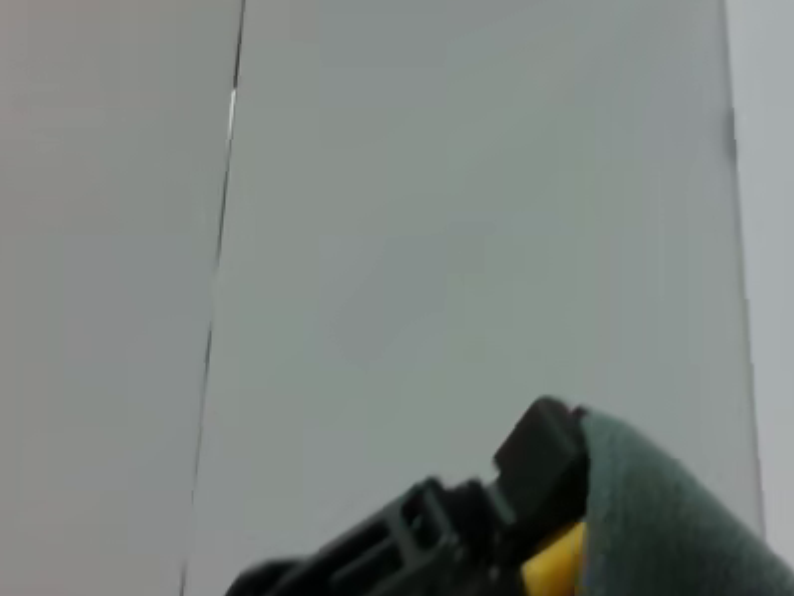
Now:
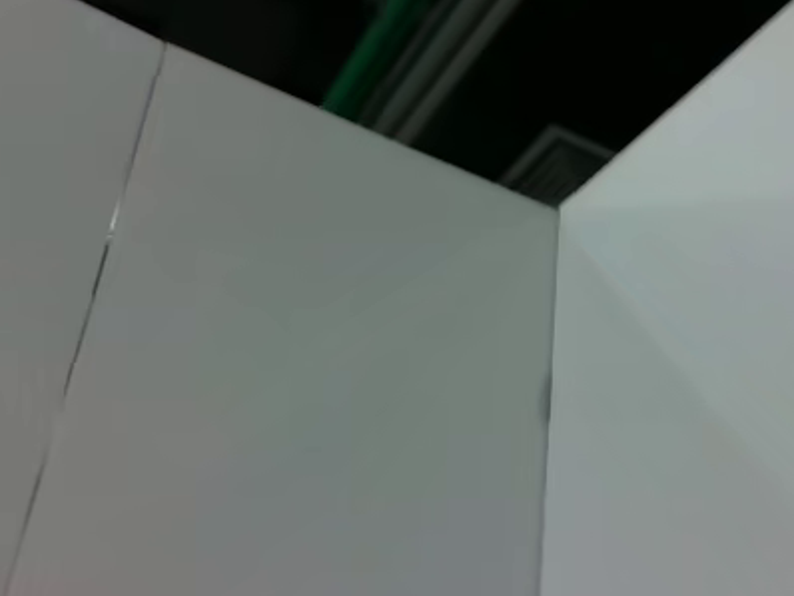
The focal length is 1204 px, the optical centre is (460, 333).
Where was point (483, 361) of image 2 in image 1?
[655, 99]
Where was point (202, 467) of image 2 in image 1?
[376, 246]
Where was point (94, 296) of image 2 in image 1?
[235, 80]
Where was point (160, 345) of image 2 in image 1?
[312, 124]
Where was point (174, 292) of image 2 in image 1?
[316, 65]
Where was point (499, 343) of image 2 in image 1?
[670, 78]
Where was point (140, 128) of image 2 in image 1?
out of view
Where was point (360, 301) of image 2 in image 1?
[512, 51]
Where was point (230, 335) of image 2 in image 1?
[381, 105]
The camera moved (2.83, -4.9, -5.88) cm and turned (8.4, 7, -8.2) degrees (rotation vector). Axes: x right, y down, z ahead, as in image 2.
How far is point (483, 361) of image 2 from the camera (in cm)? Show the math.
Same point in image 1: (655, 99)
Lens distortion: small
Corrected for the turn = (655, 99) rotated by (-8.4, -7, 8.2) degrees = (523, 299)
Shift in y = 299 - 361 = -62 px
Pixels from centre = 299 - 333 = -34 px
Depth = (focal length · move down - pixels from centre · move ahead) / shift = (1204 · (-4.9) - (-34) · (-5.88)) / (-62) = (-5899.6 - 199.92) / (-62) = -6099.52 / (-62) = 98.4 cm
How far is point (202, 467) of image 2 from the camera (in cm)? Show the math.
Same point in image 1: (376, 246)
Lens distortion: small
Corrected for the turn = (376, 246) rotated by (-8.4, -7, 8.2) degrees = (227, 401)
Shift in y = 401 - 467 = -66 px
Pixels from centre = 401 - 333 = 68 px
Depth = (focal length · move down - pixels from centre · move ahead) / shift = (1204 · (-4.9) - 68 · (-5.88)) / (-66) = (-5899.6 - (-399.84)) / (-66) = -5499.76 / (-66) = 83.3 cm
